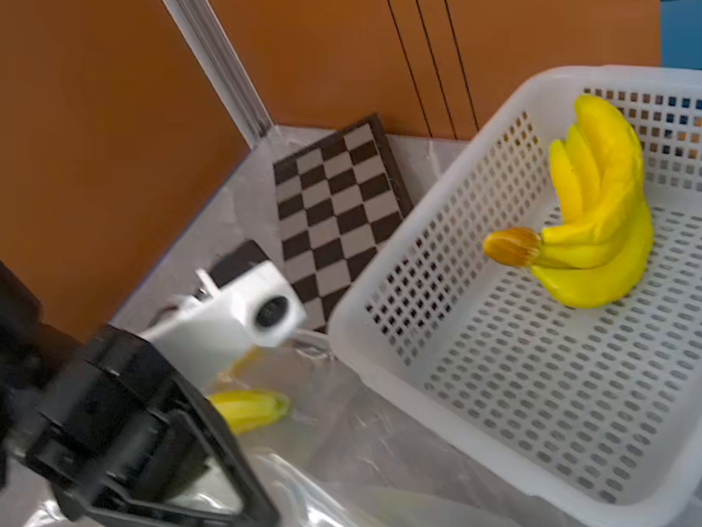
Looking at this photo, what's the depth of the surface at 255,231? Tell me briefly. Depth: 31.2 inches.
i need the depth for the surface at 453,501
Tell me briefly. Around 17.8 inches.
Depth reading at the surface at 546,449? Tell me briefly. 17.6 inches.
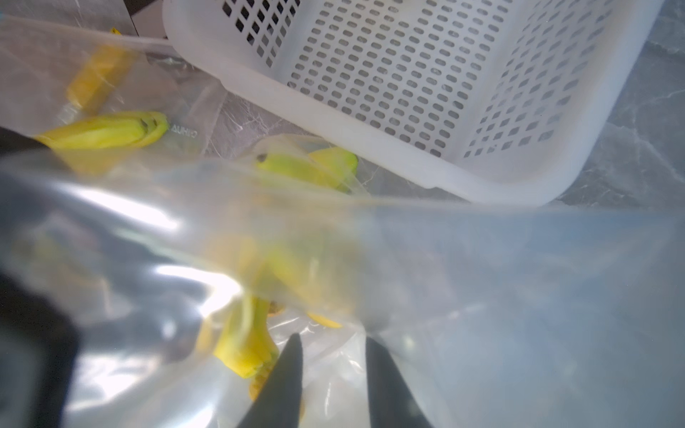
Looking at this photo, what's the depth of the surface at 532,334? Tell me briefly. Depth: 8.7 inches.
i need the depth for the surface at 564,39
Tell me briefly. Around 6.7 inches.
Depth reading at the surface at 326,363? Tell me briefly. 9.2 inches.
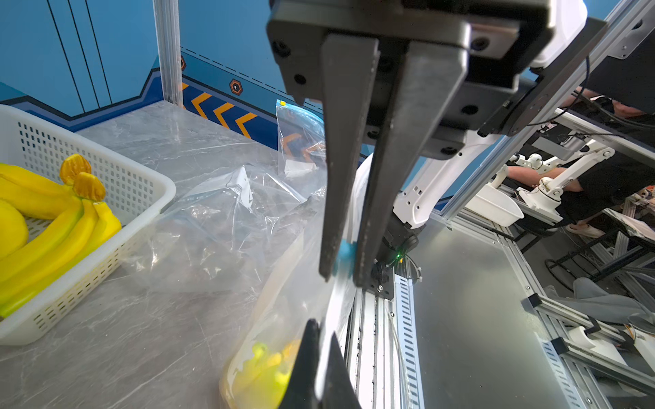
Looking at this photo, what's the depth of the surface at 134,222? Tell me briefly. Depth: 12.4 inches.
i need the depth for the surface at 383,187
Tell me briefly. Around 3.3 inches.
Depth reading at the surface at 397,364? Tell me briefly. 15.8 inches.
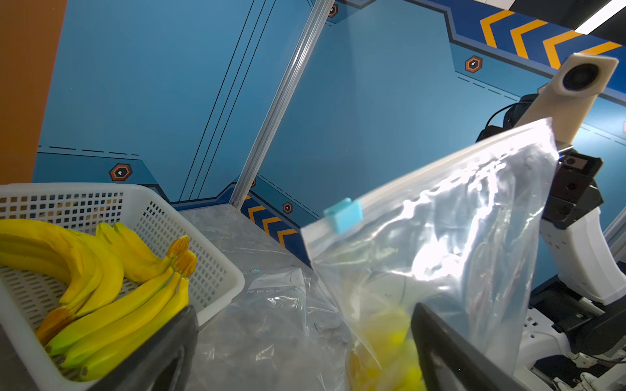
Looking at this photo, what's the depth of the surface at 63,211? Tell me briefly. Depth: 15.3 inches.
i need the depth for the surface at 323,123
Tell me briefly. Around 32.3 inches.
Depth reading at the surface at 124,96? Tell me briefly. 17.7 inches.
